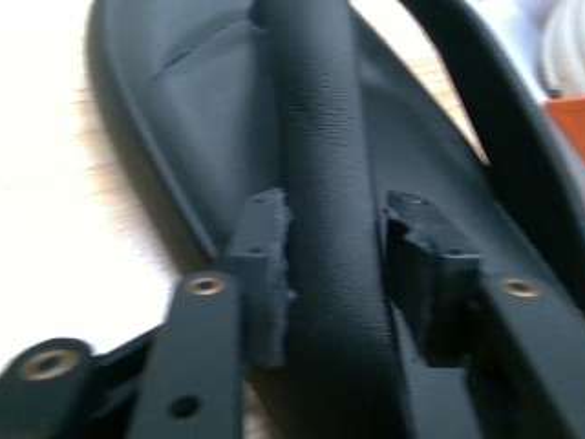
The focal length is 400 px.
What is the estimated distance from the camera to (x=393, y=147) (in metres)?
0.168

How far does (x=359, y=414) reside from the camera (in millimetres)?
84

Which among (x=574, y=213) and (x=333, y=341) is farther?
(x=574, y=213)

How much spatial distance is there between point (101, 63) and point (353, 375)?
0.116 m

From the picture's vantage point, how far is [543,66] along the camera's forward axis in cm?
19.5

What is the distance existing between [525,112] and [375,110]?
0.206 ft

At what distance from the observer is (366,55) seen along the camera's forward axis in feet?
0.601

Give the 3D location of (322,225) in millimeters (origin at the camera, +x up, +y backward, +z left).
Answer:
(-2, -95, -7)

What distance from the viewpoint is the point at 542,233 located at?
16.2 centimetres

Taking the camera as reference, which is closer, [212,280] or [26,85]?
[212,280]

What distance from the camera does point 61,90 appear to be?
0.144 m

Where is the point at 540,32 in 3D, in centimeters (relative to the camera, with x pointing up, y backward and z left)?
(10.3, -21.6, -13.7)

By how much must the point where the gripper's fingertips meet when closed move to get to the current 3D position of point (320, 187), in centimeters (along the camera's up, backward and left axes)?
(1.0, 1.4, 0.4)

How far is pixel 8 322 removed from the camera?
0.108 meters

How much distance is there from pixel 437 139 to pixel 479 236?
0.047 metres

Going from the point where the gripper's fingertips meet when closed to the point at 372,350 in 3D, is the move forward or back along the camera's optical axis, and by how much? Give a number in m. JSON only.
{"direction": "back", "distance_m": 0.026}

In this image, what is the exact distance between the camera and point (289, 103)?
0.105m

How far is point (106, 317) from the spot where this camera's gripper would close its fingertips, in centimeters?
6.9

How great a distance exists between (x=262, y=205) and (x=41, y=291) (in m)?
0.070

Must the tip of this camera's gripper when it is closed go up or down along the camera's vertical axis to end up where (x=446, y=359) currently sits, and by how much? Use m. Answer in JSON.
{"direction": "down", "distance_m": 0.026}

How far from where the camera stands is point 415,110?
179 mm

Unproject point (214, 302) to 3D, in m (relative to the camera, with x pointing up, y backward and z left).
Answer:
(-0.014, -0.067, 0.013)

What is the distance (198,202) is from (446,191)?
107mm

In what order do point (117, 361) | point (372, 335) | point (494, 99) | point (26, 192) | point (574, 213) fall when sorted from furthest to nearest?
1. point (494, 99)
2. point (574, 213)
3. point (26, 192)
4. point (372, 335)
5. point (117, 361)

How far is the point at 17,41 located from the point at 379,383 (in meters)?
0.173

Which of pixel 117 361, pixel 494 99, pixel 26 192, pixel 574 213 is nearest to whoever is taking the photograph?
pixel 117 361

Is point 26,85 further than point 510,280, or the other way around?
point 26,85
